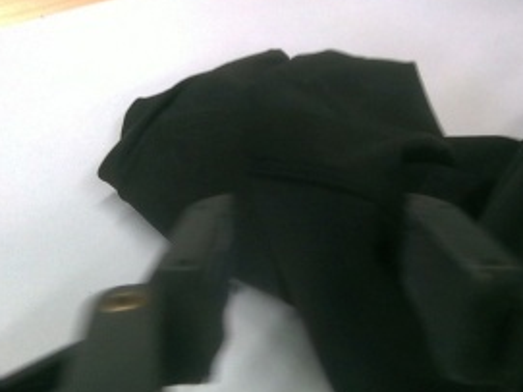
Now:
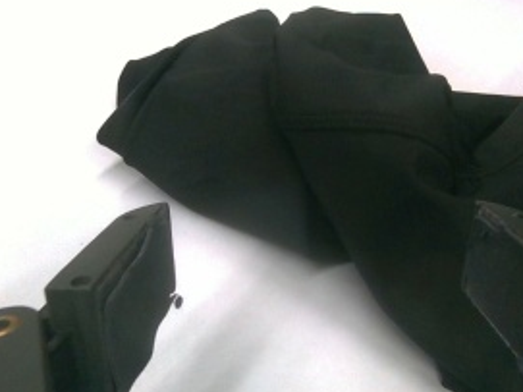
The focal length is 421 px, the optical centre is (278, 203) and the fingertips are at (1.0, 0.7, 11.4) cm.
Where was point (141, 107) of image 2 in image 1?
[138, 143]
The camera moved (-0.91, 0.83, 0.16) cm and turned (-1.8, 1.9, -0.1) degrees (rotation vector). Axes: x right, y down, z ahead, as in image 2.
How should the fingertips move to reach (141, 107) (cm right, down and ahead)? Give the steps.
Match in image 1: (138, 143)
Lens distortion: small
Corrected for the turn = (138, 143) rotated by (1.8, -1.9, 0.1) degrees = (122, 128)
Parallax in y = 128 - 107 = 21 px
Pixels from centre = 128 - 203 = -75 px
Depth = (focal length * move down - pixels from centre * move ahead) / parallax = (421 * 0.83 - (-75) * 0.16) / 21 = (349.43 - (-12)) / 21 = 361.43 / 21 = 17.2 cm
Right of the camera = (x - centre x) * depth / focal length = (141 - 278) * 17.2 / 421 = -5.6 cm
Down from the camera = (y - centre y) * depth / focal length = (107 - 203) * 17.2 / 421 = -3.9 cm
From the fingertips = (right, down, depth) - fingertips = (-5.6, -3.9, 17.2) - (1.0, 0.7, 11.4) = (-6.6, -4.6, 5.8) cm
Between the fingers? no
